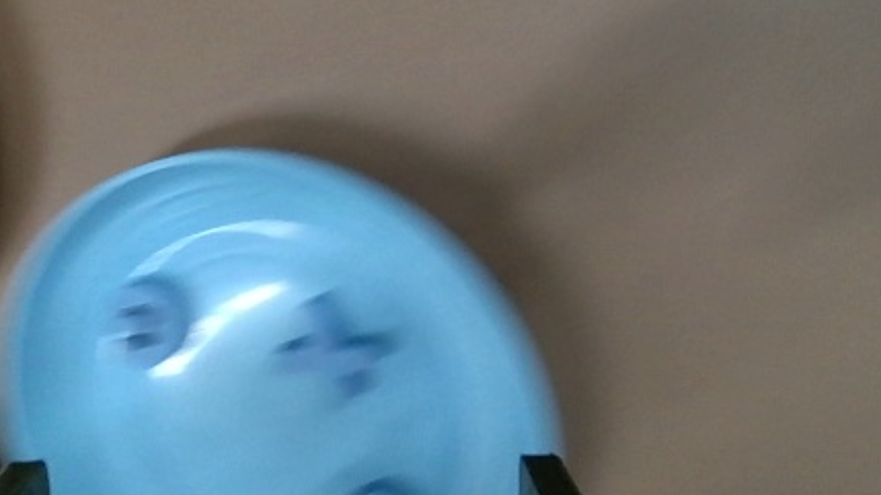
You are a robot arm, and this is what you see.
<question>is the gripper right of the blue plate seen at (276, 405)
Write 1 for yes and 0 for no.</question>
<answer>1</answer>
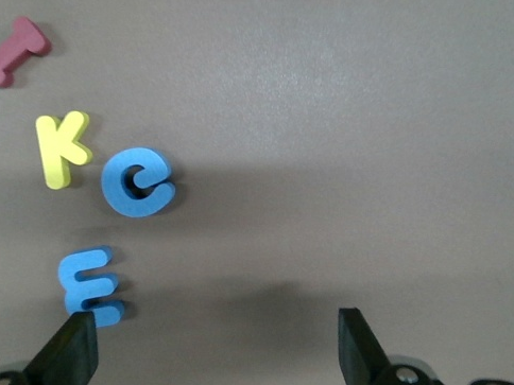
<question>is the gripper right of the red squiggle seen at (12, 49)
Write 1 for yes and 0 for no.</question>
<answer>1</answer>
